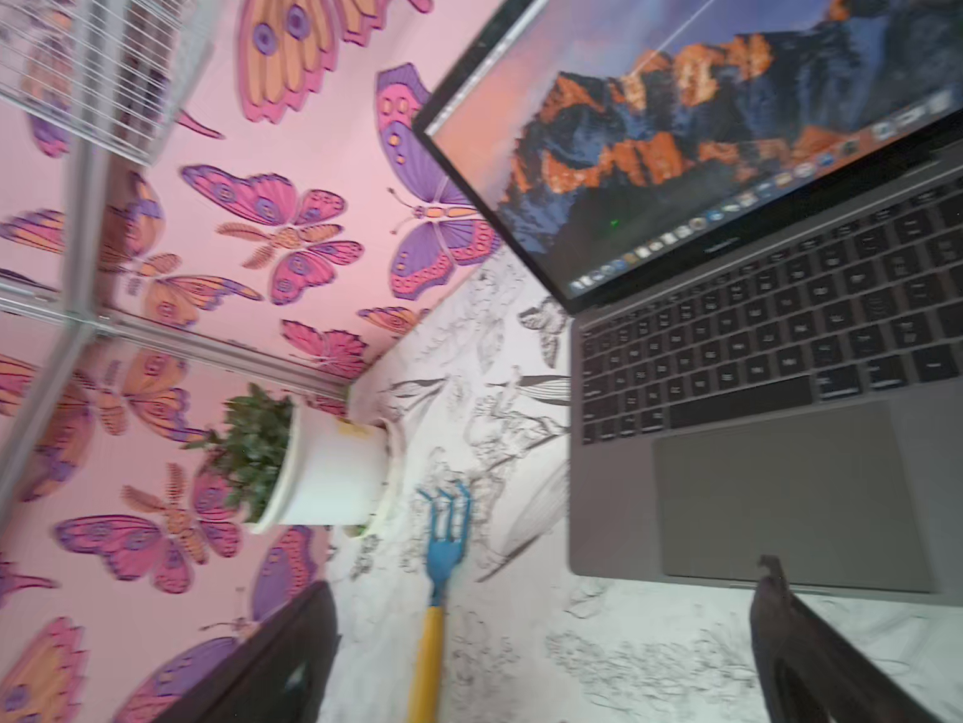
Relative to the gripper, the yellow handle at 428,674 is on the left.
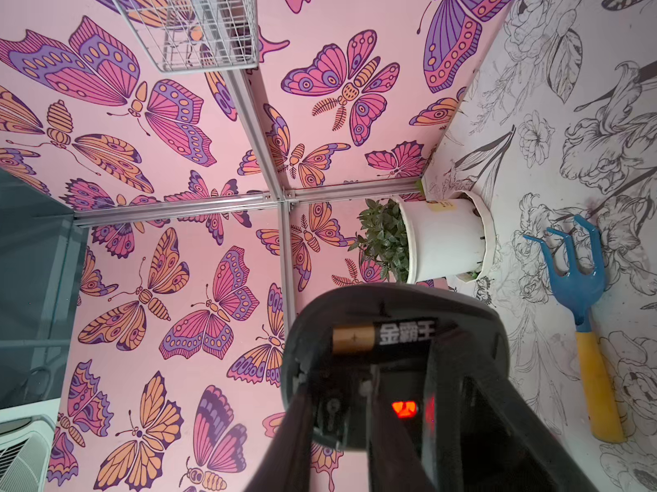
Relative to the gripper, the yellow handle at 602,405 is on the right.
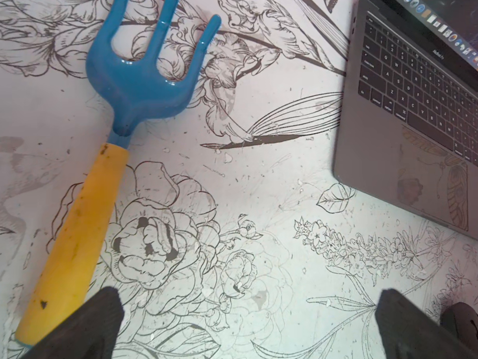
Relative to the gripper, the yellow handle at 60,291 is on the left.
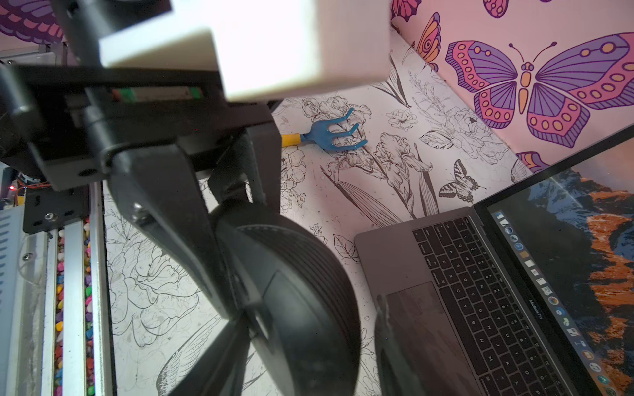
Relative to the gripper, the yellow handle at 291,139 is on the left.
